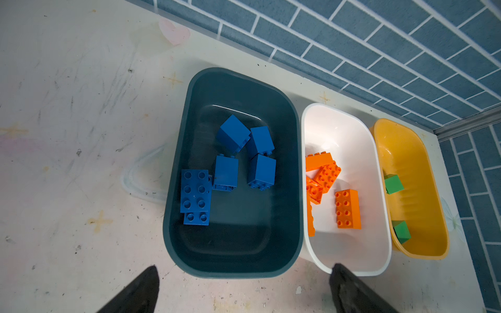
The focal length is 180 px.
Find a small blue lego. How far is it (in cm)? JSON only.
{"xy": [233, 134], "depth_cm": 26.0}
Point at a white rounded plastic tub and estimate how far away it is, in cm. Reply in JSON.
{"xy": [334, 133], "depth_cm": 35.0}
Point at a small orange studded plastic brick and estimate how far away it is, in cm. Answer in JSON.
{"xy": [347, 197], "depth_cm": 31.6}
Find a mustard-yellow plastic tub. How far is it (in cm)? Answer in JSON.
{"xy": [413, 205], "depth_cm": 36.5}
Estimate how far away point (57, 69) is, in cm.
23.3
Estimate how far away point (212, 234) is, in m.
0.242
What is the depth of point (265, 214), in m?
0.277
